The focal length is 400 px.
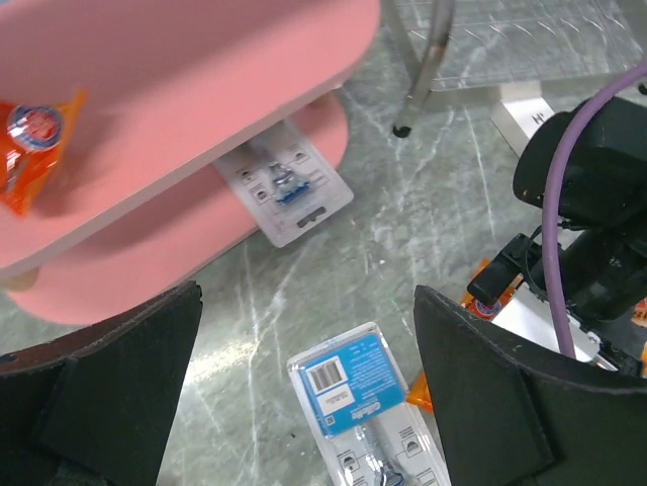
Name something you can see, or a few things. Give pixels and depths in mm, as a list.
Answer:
- shelf (212,106): 259 mm

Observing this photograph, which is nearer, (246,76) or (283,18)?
(246,76)

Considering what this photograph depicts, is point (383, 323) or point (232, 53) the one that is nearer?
point (232, 53)

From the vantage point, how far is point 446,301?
0.401 ft

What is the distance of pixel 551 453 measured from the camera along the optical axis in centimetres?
6.2

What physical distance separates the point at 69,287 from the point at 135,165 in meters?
0.204

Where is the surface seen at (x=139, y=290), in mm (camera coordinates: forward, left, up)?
(380, 177, -43)

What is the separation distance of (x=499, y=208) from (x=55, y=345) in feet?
1.594

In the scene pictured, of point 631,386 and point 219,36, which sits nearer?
point 631,386

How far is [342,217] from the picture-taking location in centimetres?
45.7

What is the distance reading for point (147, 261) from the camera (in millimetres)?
389

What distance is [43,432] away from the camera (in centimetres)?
6.6

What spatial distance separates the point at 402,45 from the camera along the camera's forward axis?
47.8cm

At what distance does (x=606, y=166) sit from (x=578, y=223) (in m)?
0.043

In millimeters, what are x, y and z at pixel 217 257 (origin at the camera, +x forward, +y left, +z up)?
(426, 112, -13)

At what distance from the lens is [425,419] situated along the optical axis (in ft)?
1.282

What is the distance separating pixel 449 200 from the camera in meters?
0.477

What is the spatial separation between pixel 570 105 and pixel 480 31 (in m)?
0.168
